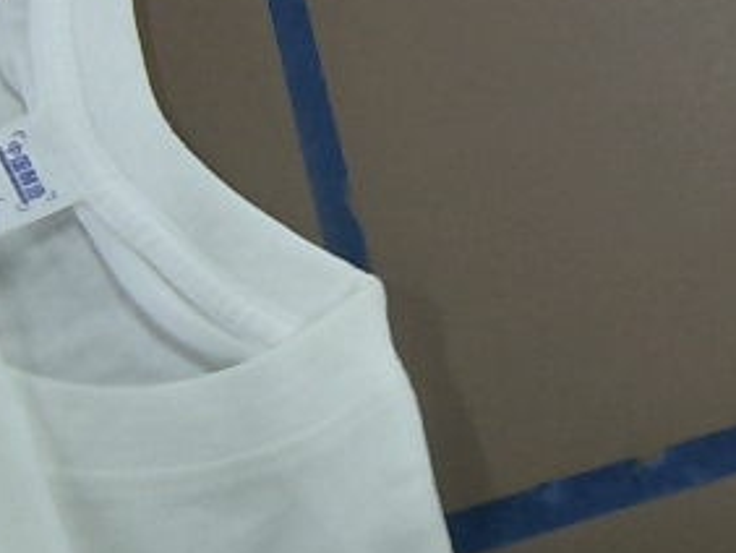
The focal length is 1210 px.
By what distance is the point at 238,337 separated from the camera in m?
0.294

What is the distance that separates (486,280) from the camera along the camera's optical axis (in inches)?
11.24

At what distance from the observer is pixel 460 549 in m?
0.268

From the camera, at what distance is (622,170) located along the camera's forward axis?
0.285 meters

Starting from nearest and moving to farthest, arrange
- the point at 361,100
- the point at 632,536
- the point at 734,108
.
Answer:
the point at 632,536 → the point at 734,108 → the point at 361,100

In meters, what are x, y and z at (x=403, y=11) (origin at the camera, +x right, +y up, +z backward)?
(0.009, 0.069, -0.315)

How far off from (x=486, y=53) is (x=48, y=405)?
0.135 metres

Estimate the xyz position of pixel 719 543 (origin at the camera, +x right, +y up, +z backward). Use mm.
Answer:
(74, -57, -253)

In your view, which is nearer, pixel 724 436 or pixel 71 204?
pixel 724 436

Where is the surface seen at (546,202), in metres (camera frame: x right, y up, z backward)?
(0.043, 0.018, -0.287)

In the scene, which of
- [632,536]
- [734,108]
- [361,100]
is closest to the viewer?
[632,536]

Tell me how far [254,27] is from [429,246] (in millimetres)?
81

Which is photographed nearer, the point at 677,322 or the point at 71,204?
the point at 677,322

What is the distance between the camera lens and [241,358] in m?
0.292

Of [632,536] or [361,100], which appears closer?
[632,536]

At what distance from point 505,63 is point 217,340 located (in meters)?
0.097

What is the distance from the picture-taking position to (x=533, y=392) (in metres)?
0.274

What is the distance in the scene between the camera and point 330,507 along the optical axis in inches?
10.72

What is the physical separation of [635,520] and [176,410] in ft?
0.354

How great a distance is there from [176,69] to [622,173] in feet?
0.402

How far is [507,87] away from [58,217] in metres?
0.118

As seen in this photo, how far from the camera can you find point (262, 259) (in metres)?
0.300

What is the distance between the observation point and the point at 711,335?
0.876ft
